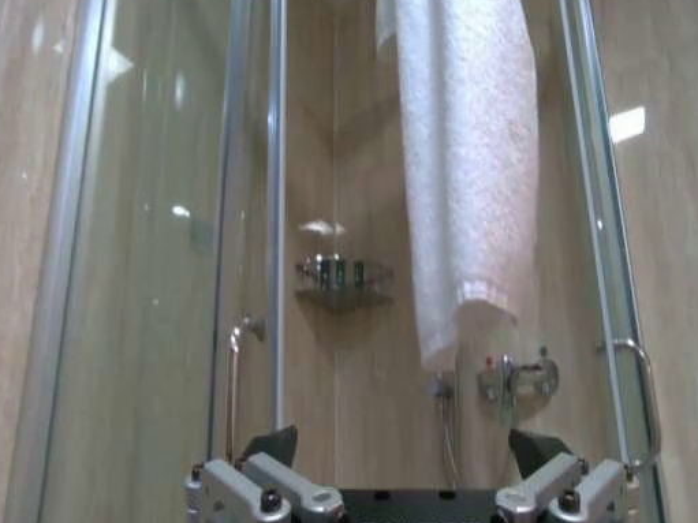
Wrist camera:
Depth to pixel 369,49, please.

About 1653 mm.

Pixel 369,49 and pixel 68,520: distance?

About 1410 mm.

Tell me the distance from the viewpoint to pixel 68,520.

About 633 mm.

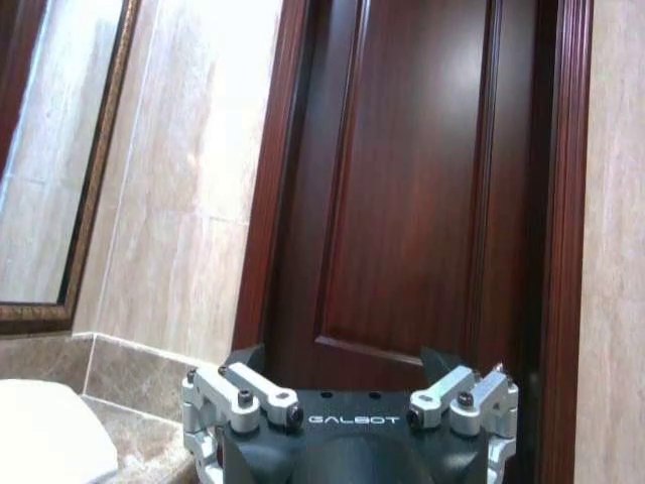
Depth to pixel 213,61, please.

About 954 mm.

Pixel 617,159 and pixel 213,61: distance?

About 1083 mm.

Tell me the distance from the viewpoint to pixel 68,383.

About 770 mm.

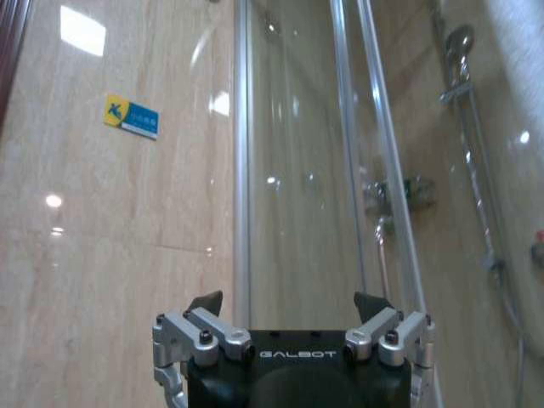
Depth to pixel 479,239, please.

About 1017 mm.

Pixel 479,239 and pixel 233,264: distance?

About 915 mm.

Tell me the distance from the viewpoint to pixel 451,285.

About 1065 mm.

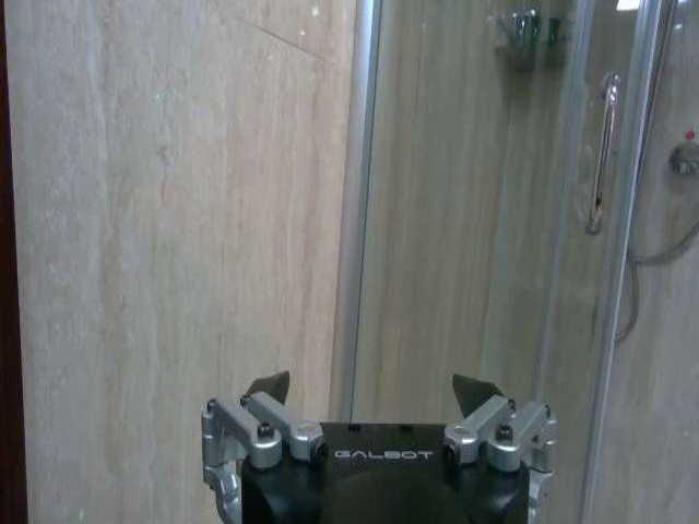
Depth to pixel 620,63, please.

About 457 mm.

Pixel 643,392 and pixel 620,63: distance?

About 931 mm.

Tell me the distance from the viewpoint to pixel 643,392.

About 1060 mm.

